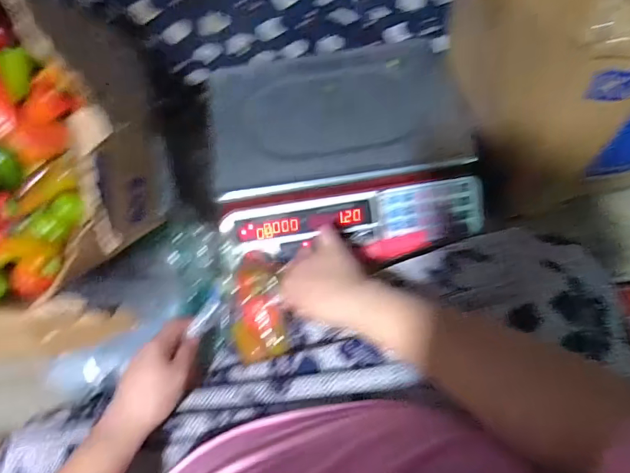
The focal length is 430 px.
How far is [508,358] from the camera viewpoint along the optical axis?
1.050 feet

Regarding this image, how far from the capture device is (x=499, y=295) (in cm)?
40.4

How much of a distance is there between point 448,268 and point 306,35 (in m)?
0.418

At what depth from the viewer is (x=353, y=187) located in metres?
0.571

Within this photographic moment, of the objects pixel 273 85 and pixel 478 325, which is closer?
pixel 478 325

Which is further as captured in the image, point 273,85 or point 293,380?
point 273,85

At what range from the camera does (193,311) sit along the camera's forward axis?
519 millimetres

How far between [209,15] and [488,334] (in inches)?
20.73

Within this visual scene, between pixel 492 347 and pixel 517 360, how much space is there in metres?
0.020

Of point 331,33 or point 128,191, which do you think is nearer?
point 128,191

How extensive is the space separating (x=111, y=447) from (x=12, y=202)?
0.913 ft

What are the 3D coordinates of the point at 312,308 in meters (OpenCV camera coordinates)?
(-0.003, 0.076, 0.456)

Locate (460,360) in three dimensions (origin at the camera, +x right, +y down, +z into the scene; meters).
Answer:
(0.115, 0.098, 0.339)

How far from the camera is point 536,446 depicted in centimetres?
27.1

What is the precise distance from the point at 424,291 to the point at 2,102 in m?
0.496

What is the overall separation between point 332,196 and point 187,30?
0.302m

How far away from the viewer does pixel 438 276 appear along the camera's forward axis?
436 mm

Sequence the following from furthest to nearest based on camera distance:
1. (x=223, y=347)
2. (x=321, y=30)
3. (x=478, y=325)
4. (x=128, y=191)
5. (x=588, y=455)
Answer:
1. (x=321, y=30)
2. (x=223, y=347)
3. (x=128, y=191)
4. (x=478, y=325)
5. (x=588, y=455)

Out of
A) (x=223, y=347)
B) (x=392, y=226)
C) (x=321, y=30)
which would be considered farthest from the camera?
(x=321, y=30)

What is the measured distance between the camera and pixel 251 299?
49.4 centimetres

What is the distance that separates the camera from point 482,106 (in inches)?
21.53

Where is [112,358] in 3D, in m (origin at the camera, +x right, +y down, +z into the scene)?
(-0.247, 0.149, 0.524)

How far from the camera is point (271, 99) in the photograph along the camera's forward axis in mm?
629
